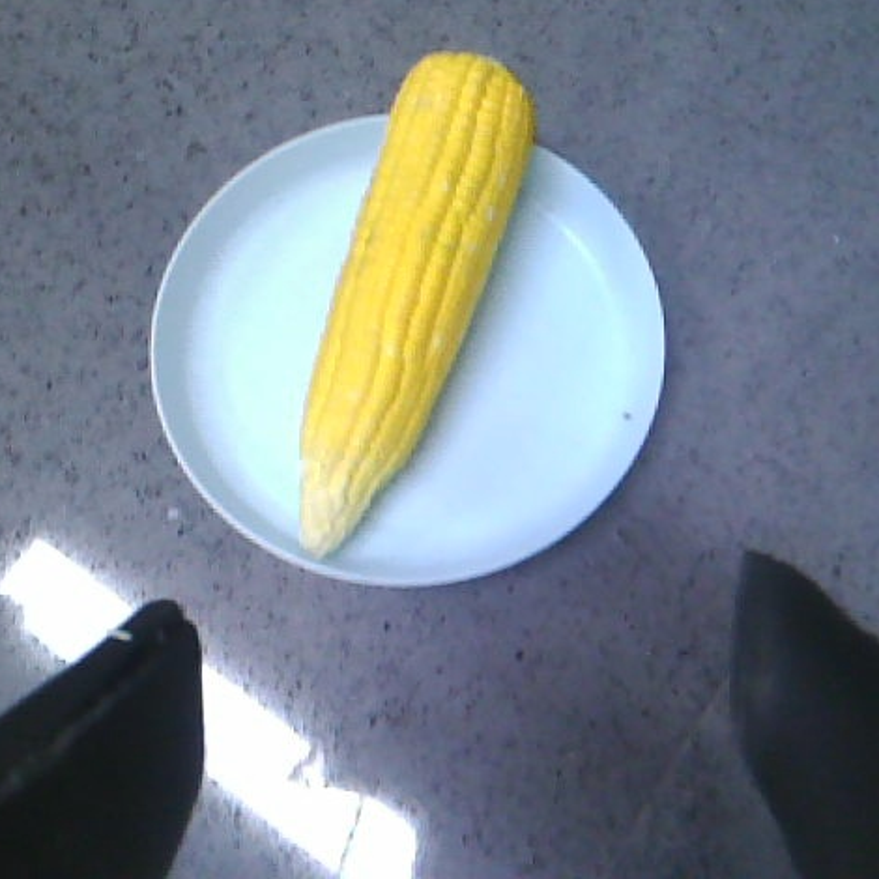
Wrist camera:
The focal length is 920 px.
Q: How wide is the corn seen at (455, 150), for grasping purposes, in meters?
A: I'd estimate 0.047 meters.
